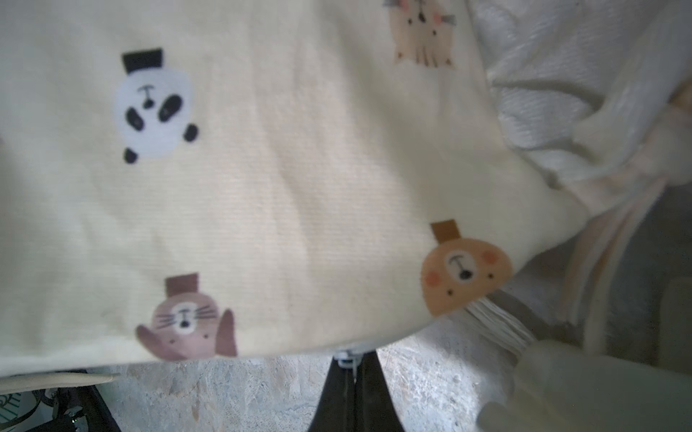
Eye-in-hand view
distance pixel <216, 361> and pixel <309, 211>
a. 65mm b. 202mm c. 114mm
b
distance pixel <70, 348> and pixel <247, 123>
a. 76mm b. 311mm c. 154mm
a
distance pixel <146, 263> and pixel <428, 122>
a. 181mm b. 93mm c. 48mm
b
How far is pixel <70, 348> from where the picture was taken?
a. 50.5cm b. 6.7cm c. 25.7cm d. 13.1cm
b
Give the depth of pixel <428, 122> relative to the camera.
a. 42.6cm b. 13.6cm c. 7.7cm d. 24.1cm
c
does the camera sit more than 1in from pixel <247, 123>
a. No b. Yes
b
